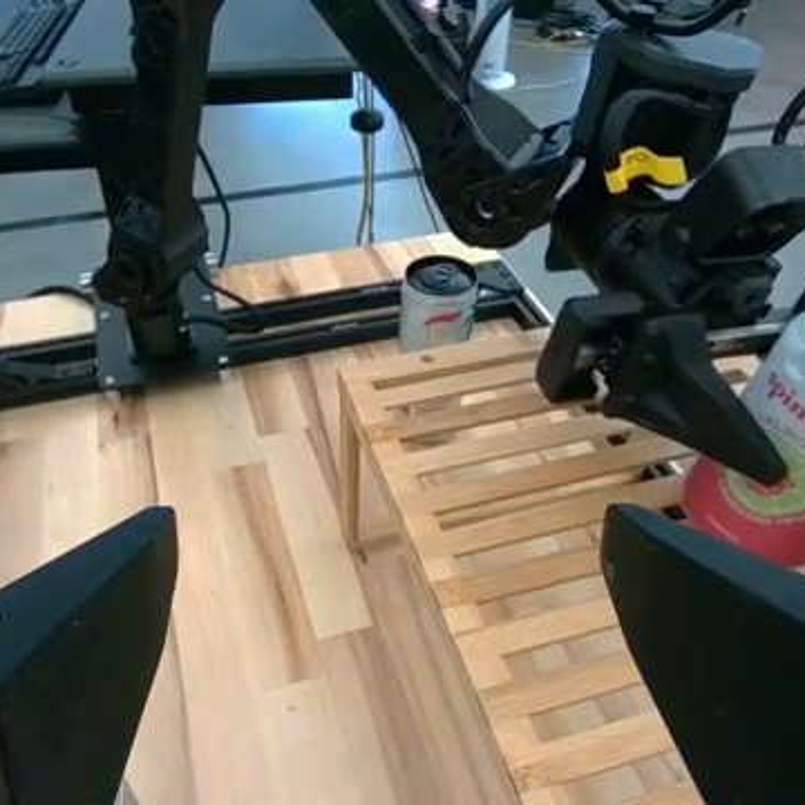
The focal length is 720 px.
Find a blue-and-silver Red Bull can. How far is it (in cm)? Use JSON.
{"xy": [441, 282], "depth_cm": 54.4}
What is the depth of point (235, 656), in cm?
48.7
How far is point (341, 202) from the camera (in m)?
2.696
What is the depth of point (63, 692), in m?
0.070
